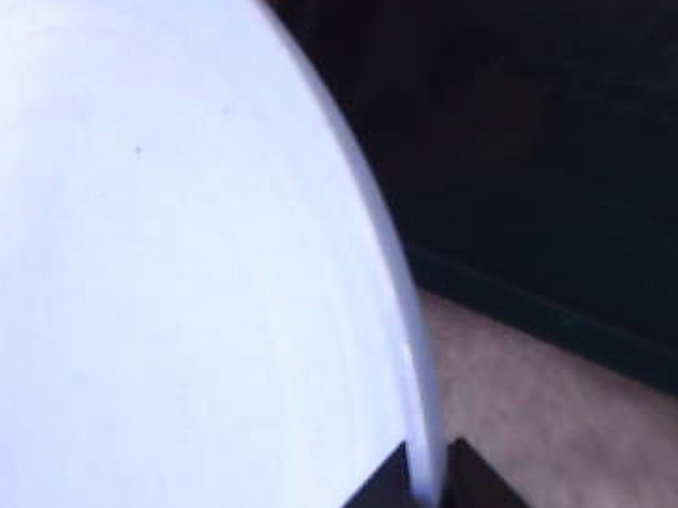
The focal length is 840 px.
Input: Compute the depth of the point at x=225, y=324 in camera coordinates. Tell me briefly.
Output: Around 0.162 meters.
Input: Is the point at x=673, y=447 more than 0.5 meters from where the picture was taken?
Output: no
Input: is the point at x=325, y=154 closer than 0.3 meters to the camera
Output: yes
